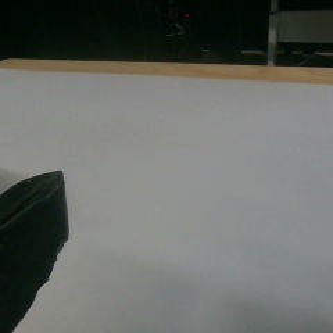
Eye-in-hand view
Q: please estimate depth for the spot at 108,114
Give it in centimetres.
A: 35.0 cm
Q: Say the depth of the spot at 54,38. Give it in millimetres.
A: 1211 mm
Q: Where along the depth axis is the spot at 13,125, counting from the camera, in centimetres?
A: 36.6 cm
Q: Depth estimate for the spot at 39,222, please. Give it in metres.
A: 0.073 m
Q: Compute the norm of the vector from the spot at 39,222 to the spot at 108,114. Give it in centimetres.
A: 28.9 cm
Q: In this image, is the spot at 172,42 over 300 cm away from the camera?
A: Nope
